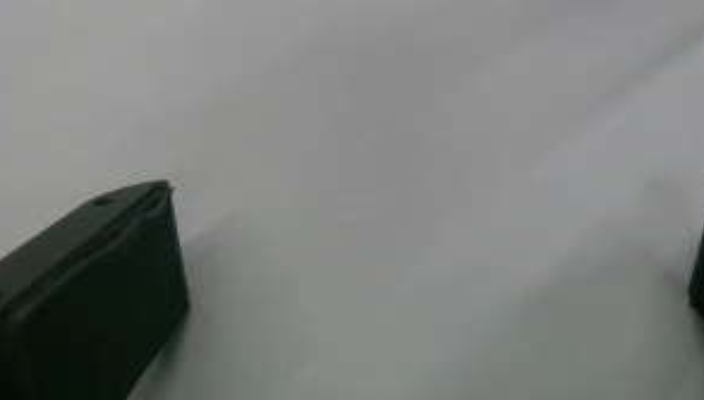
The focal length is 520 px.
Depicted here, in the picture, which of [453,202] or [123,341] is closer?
[123,341]

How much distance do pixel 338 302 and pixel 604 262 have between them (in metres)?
0.053

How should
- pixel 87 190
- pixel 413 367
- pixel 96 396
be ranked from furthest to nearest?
pixel 87 190 > pixel 413 367 > pixel 96 396

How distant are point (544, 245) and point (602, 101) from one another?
3.7cm

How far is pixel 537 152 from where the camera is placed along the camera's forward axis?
108mm

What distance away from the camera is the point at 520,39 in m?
0.120

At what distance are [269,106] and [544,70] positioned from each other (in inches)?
2.48

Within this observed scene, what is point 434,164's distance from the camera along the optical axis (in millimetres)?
109

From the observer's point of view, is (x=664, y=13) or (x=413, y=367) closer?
(x=413, y=367)

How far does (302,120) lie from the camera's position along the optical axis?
11.7 centimetres

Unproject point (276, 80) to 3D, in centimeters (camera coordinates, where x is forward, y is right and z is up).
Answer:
(12.1, -1.7, 2.7)

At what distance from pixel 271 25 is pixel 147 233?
0.226 ft

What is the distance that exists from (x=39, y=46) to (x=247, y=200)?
0.067 metres

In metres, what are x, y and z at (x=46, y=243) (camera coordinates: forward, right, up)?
(0.071, -0.039, -0.006)

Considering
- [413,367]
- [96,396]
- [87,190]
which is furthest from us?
[87,190]

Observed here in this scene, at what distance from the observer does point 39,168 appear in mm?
118

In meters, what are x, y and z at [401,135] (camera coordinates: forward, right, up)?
(0.113, 0.011, 0.014)

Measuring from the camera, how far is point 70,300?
64mm

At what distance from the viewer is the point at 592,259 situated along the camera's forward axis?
98 millimetres

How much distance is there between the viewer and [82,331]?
65 mm

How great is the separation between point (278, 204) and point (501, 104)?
0.175 ft

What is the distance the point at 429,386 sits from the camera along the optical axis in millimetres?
92
